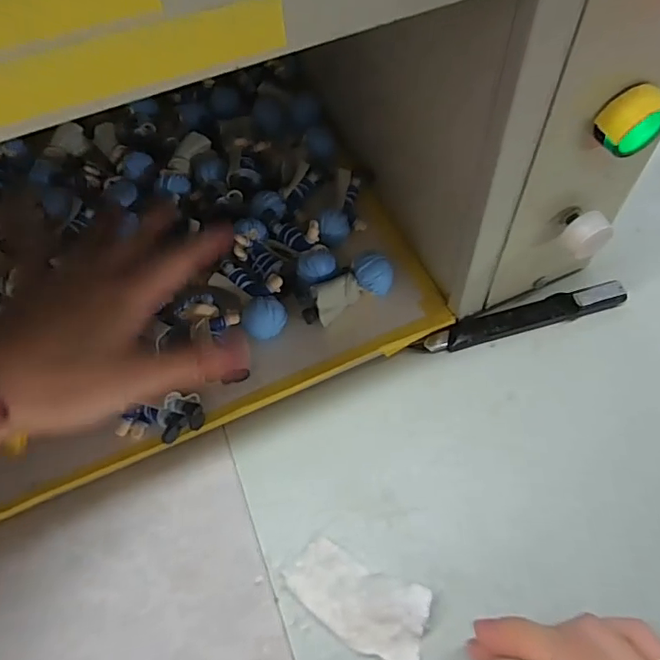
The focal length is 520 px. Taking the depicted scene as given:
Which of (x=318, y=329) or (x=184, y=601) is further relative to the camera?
(x=318, y=329)

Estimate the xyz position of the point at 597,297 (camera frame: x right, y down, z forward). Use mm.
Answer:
(173, -22, 329)

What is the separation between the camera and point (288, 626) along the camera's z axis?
0.269 m

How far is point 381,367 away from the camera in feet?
1.073

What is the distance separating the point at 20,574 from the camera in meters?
0.292

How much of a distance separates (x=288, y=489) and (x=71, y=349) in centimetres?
13.7

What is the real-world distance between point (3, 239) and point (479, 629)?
1.237 ft

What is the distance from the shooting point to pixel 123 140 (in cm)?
40.3

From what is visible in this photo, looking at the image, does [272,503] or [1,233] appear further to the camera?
[1,233]

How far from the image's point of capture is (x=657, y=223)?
367mm

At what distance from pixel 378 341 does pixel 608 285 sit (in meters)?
0.156

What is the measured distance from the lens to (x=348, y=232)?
0.348m

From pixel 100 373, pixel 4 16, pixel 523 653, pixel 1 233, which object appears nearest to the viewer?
pixel 4 16

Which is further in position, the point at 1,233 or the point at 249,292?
the point at 1,233

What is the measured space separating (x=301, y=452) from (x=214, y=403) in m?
0.058

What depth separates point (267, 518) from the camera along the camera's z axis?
0.293m

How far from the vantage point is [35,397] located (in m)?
0.218

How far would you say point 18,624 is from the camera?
280mm

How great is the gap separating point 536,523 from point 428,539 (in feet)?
0.200

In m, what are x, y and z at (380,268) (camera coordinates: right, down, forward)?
(0.031, -0.038, 0.319)

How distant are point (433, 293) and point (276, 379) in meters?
0.114

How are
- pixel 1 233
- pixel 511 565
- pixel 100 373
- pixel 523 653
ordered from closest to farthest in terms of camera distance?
pixel 523 653 < pixel 100 373 < pixel 511 565 < pixel 1 233

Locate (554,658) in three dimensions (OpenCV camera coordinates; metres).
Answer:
(0.085, 0.122, 0.203)
